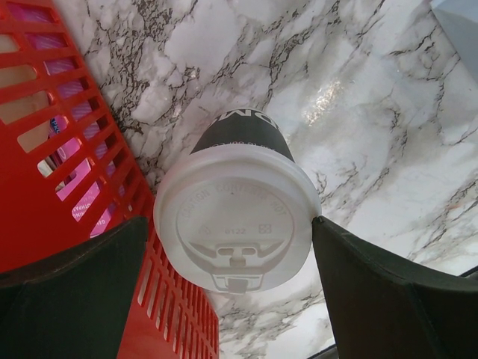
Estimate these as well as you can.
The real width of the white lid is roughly 8 cm.
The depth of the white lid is 14 cm.
